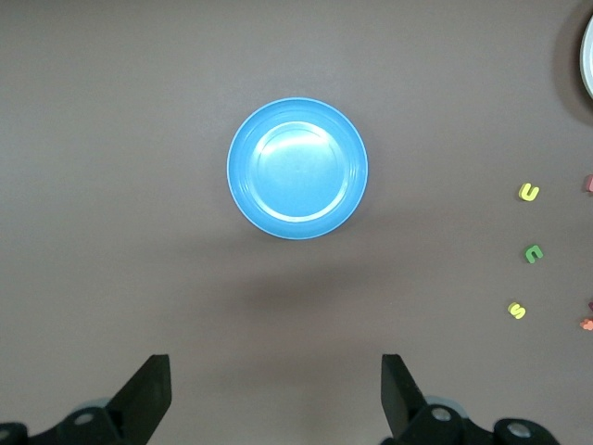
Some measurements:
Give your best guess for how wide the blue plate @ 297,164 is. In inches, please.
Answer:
From the image, the width of the blue plate @ 297,164 is estimated at 7.7 in.
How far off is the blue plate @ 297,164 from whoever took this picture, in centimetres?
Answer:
The distance between the lens and the blue plate @ 297,164 is 51.9 cm.
